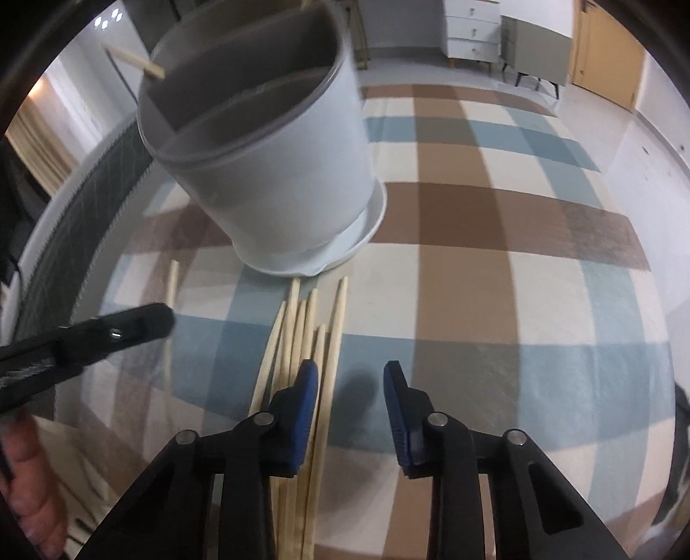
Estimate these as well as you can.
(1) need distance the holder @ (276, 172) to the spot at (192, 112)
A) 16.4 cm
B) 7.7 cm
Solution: B)
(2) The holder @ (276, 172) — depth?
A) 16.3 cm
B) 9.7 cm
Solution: B)
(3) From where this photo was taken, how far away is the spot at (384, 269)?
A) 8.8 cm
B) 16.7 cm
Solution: B)
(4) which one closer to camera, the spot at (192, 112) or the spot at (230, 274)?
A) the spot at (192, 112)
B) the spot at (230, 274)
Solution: A)
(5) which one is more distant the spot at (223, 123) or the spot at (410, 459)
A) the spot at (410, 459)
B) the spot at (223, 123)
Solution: B)
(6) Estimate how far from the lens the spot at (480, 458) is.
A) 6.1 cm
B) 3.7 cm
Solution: A)
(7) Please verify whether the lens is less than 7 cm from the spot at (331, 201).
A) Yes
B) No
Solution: B)
